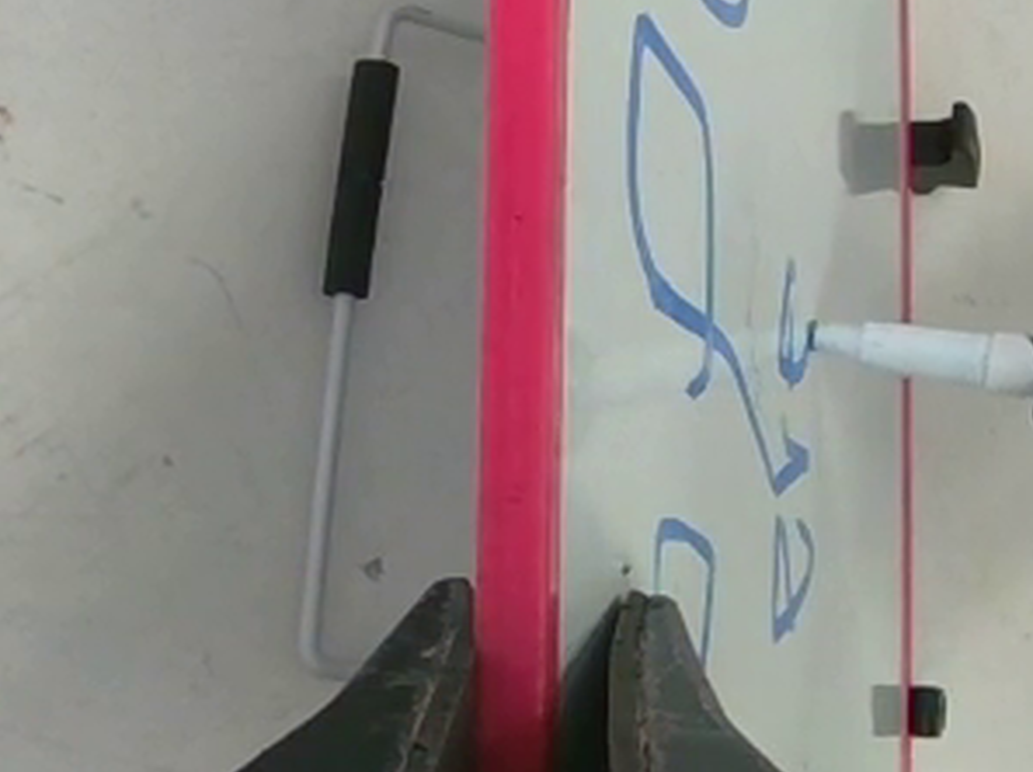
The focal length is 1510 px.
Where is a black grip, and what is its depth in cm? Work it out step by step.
Location: (366, 116)
Opposite edges: (344, 293), (377, 62)
Span in the image = √((377 − 344)² + (293 − 62)²) = 233 px
True span ≈ 5.3 cm
Depth = focal length × true span ÷ span in the image = 1510 × 5.3 ÷ 233 = 34.3 cm
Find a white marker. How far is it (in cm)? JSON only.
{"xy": [930, 352], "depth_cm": 25.1}
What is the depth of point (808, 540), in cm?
25.0
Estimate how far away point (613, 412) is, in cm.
14.3
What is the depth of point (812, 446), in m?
0.253
